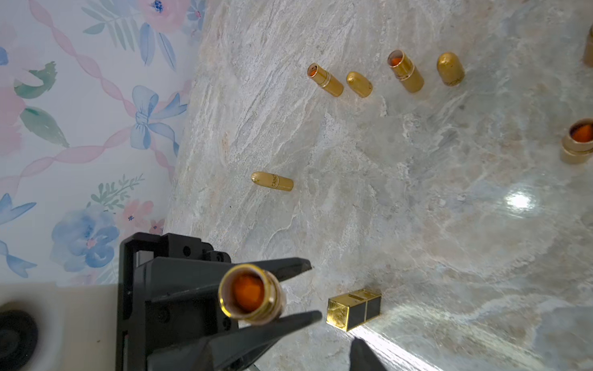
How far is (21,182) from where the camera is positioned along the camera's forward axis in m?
0.505

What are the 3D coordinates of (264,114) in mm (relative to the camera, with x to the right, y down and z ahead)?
(-58, -113, 471)

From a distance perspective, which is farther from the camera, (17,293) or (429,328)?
(429,328)

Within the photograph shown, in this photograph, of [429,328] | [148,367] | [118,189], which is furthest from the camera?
[118,189]

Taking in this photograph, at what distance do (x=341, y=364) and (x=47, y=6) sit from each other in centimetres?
76.4

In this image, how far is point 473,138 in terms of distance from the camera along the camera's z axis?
26.8cm

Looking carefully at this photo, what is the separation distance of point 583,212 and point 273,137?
36.1 centimetres

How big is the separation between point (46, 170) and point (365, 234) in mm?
636

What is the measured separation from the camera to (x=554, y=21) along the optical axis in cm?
24.5

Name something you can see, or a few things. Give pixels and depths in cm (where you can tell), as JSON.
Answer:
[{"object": "gold lipstick", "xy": [249, 294]}, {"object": "bench", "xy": [458, 207], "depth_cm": 26.7}]

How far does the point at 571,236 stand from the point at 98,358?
1.052 feet

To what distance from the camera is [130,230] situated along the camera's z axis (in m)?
0.668

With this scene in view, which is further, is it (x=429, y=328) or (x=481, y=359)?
(x=429, y=328)

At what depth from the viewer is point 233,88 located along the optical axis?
54.0 centimetres

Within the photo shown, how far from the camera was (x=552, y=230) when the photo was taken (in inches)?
8.79

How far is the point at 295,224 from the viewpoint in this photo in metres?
0.392

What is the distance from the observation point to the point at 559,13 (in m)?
0.244

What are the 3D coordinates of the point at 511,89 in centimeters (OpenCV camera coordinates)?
(19.3, -8.0, 25.6)
